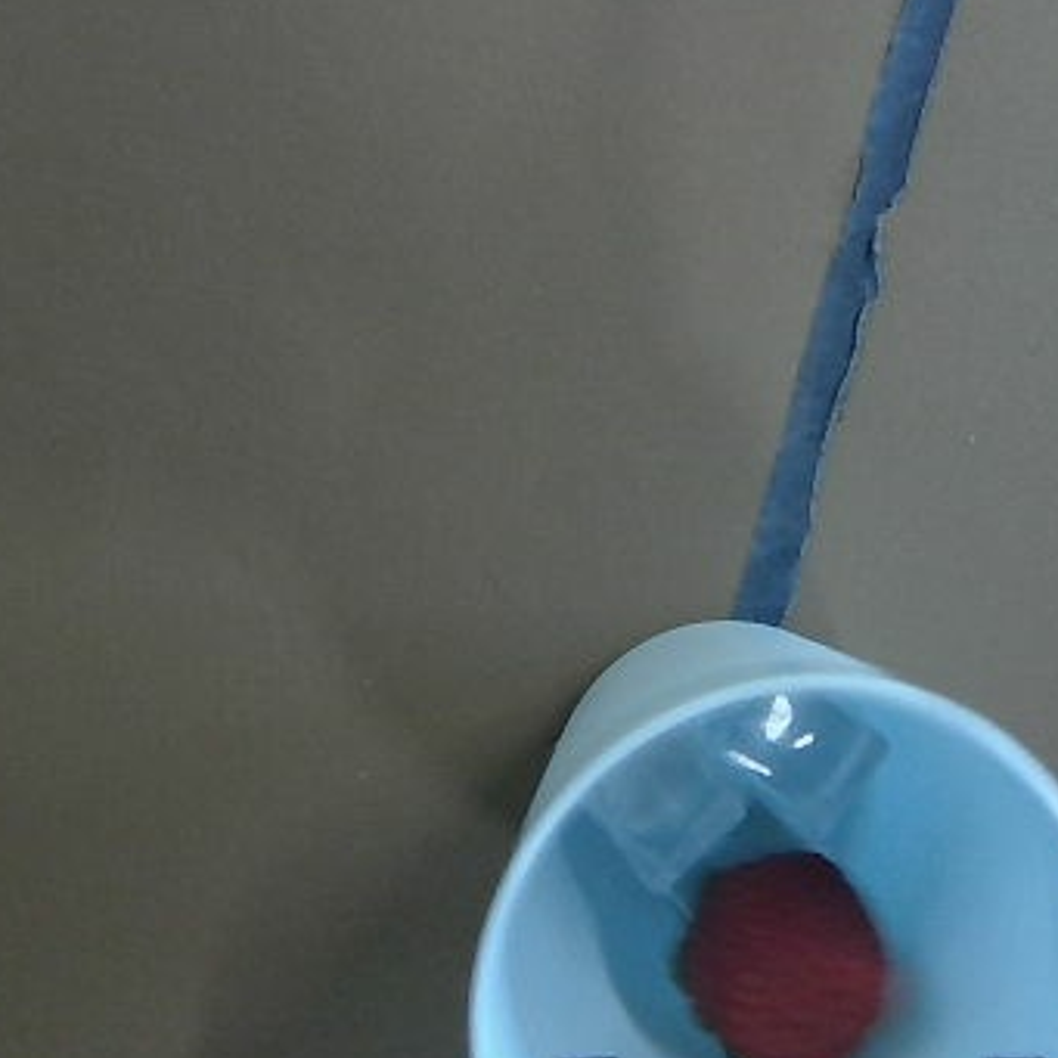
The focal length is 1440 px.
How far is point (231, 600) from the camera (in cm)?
23.7
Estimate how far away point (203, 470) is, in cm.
23.5
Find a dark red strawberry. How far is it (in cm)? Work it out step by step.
Pixel: (783, 969)
Endpoints: (702, 1016), (869, 920)
Span in pixels = sqrt((869 - 702)**2 + (1016 - 920)**2) = 193 px
True span ~ 3.0 cm
Depth = focal length * true span / span in pixels = 1440 * 3.0 / 193 = 22.4 cm
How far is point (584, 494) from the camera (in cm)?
24.4
